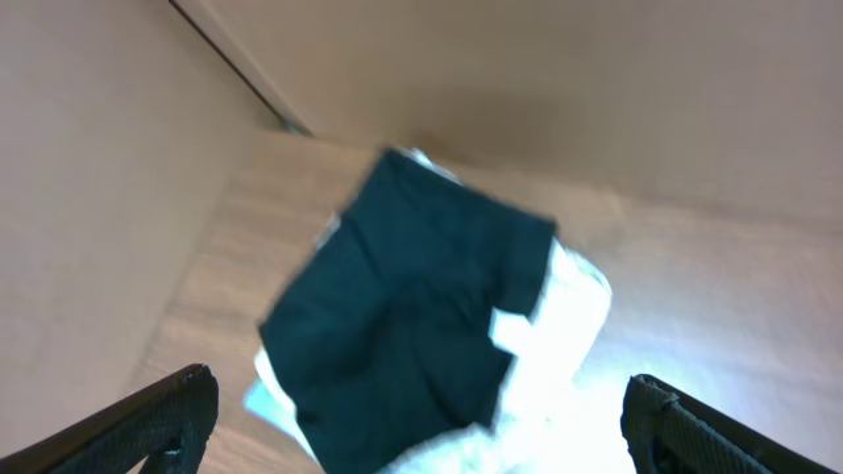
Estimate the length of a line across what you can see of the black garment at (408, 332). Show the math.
Real span ≈ 20.8 cm
Endpoints: (295, 280), (503, 376)
Span in the image = sqrt((503 - 295)^2 + (376 - 280)^2) = 229 px
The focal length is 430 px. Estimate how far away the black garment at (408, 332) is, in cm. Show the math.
Distance = focal length * real span / span in the image = 430 * 20.8 / 229 = 39.1 cm
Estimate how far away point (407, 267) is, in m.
0.385
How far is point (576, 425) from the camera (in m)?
0.413
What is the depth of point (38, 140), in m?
0.354
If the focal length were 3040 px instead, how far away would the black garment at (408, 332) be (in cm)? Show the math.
Distance = focal length * real span / span in the image = 3040 * 20.8 / 229 = 276.1 cm
